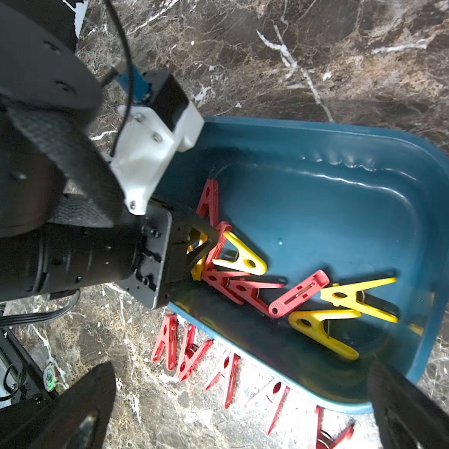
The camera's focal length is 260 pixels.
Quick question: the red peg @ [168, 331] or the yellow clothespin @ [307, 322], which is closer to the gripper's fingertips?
The yellow clothespin
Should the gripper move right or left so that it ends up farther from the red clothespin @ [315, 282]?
Left
